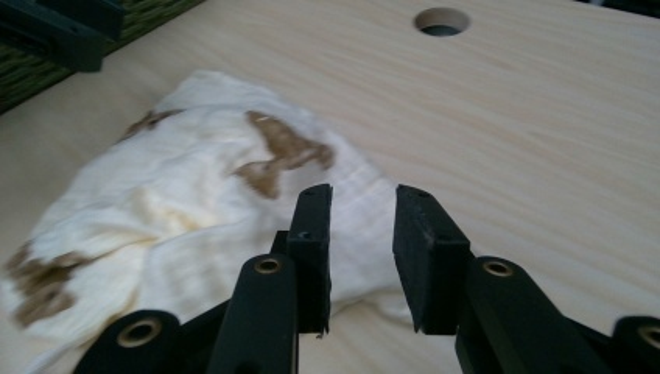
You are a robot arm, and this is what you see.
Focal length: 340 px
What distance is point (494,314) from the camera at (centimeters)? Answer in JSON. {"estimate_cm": 5.6}
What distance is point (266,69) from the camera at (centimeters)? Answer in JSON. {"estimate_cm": 28.6}
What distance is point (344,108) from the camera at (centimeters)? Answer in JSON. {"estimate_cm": 24.9}
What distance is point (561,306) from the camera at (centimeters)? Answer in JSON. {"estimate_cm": 15.8}
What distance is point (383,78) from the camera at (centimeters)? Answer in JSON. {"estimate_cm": 26.1}
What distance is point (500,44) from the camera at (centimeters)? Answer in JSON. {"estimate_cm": 26.6}
